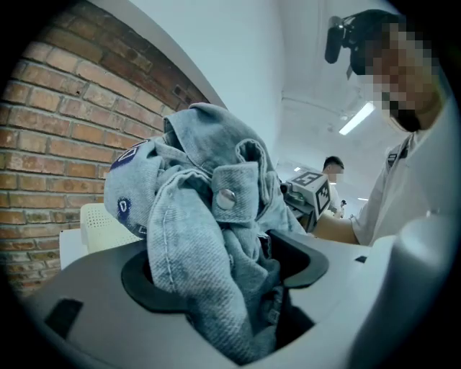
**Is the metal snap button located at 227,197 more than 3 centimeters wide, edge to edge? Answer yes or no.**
No

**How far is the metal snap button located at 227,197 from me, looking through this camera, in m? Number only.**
0.080

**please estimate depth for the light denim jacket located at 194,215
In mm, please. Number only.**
71

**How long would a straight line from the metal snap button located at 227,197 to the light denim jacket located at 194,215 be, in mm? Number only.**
27

